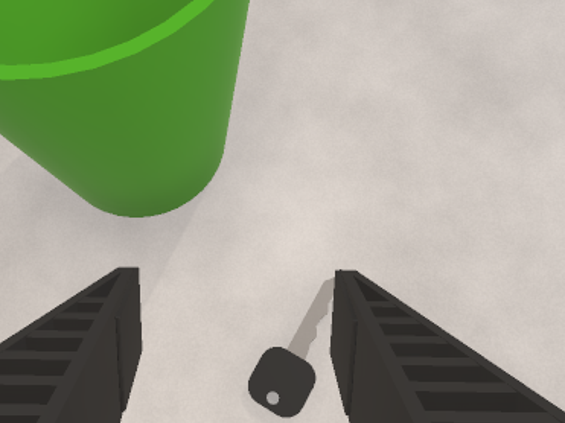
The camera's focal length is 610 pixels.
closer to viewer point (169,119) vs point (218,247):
Point (169,119).
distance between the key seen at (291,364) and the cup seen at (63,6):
0.138 metres.
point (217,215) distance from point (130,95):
0.101 metres.
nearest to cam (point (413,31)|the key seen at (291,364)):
The key seen at (291,364).
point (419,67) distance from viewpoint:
0.241 metres.
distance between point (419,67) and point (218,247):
0.106 metres.
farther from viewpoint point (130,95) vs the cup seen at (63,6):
The cup seen at (63,6).
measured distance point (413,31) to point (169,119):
0.141 metres.
